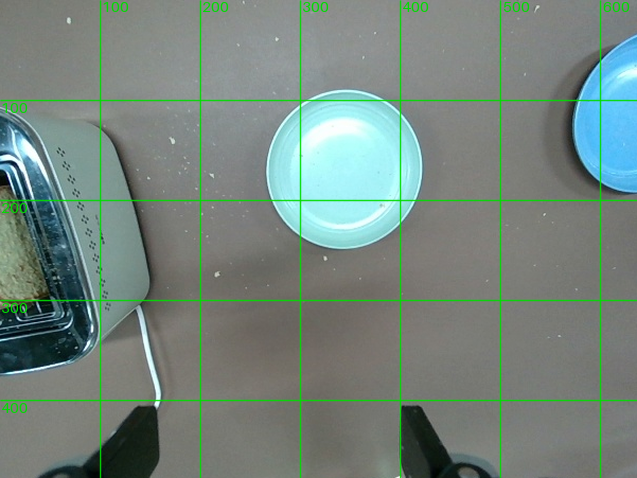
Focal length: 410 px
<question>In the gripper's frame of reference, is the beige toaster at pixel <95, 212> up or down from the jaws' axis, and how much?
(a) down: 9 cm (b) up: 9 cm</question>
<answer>(b)</answer>
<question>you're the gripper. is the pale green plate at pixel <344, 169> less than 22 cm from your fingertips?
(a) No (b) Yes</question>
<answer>(a)</answer>
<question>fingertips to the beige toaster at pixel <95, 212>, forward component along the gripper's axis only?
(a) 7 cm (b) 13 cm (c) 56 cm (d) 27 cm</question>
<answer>(d)</answer>
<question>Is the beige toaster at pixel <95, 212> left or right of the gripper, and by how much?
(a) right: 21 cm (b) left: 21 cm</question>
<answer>(b)</answer>
